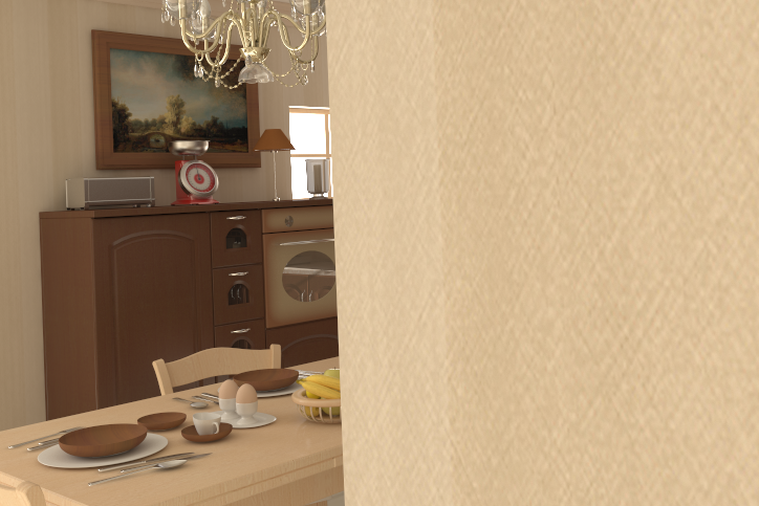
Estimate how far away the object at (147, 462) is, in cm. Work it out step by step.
Endpoints: (98, 471), (195, 453)
True size: about 22.9 cm
Size in the image = sqrt((195 - 98)^2 + (471 - 453)^2) = 99 px
Focal length: about 930 px
Depth = focal length * true size / size in the image = 930 * 22.9 / 99 = 215.1 cm
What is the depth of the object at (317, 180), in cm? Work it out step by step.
Endpoints: (317, 158), (317, 198)
True size: about 21.8 cm
Size in the image = 198 - 158 = 40 px
Depth = focal length * true size / size in the image = 930 * 21.8 / 40 = 506.9 cm
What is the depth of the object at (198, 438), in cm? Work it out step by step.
Endpoints: (180, 433), (232, 428)
True size: about 13.1 cm
Size in the image = sqrt((232 - 180)^2 + (433 - 428)^2) = 52 px
Depth = focal length * true size / size in the image = 930 * 13.1 / 52 = 234.3 cm
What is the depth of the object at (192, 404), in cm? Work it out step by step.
Endpoints: (172, 397), (207, 407)
True size: about 10.7 cm
Size in the image = sqrt((207 - 172)^2 + (407 - 397)^2) = 36 px
Depth = focal length * true size / size in the image = 930 * 10.7 / 36 = 276.4 cm
